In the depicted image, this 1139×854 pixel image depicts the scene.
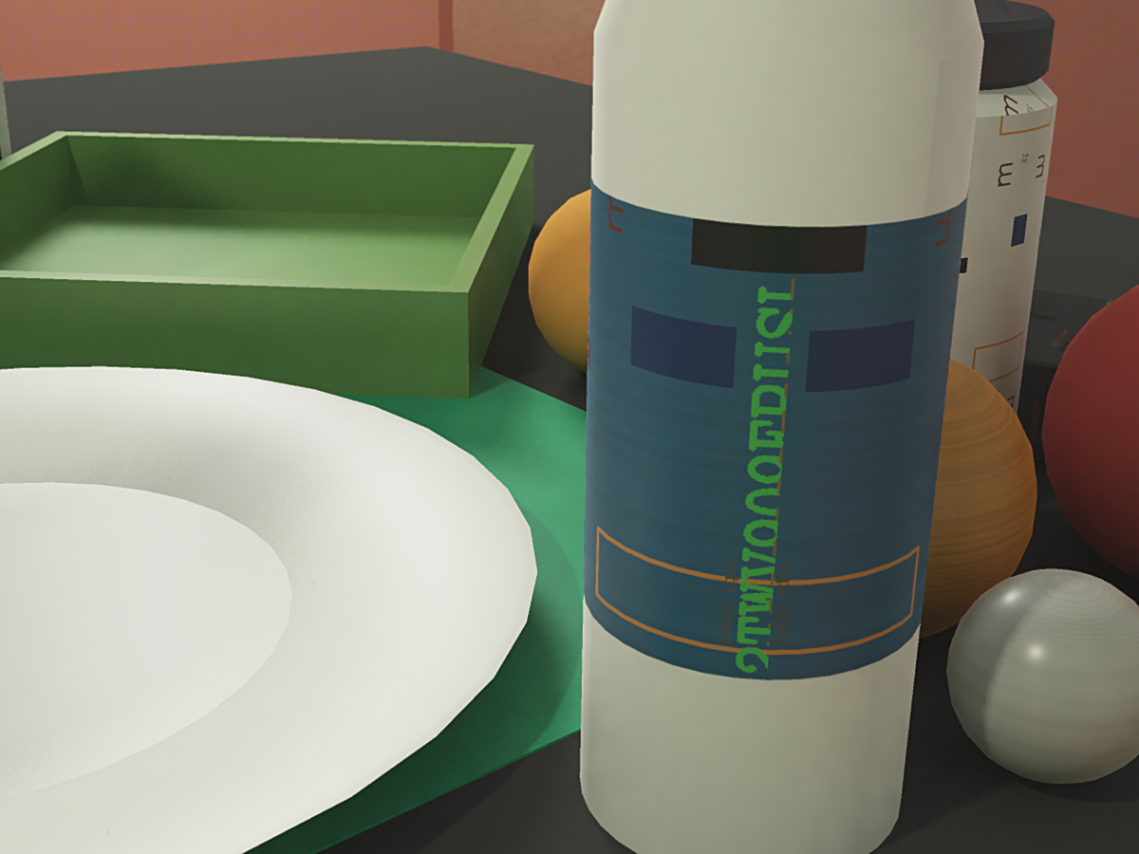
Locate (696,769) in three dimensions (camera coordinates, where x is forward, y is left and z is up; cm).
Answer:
(26.1, -2.1, -5.7)

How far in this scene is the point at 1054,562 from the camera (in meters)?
0.382

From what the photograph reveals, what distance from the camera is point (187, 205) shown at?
0.685 m

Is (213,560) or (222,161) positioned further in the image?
(222,161)

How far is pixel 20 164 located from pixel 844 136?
1.611 ft

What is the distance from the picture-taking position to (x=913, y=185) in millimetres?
227

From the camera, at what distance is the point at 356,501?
38.2 cm

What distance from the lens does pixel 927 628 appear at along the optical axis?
0.325 metres

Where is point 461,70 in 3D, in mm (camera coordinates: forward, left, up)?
(1074, 74, 245)

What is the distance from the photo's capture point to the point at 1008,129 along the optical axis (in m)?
0.354

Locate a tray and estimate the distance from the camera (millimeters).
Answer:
(262, 234), 646 millimeters

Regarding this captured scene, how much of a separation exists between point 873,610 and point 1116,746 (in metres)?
0.060

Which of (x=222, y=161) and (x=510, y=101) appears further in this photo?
(x=510, y=101)

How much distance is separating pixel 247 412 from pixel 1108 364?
0.735 feet

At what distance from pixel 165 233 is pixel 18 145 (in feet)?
0.743

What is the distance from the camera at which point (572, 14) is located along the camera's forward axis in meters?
2.930

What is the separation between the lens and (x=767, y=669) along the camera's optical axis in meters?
0.251

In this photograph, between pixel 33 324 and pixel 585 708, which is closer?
pixel 585 708
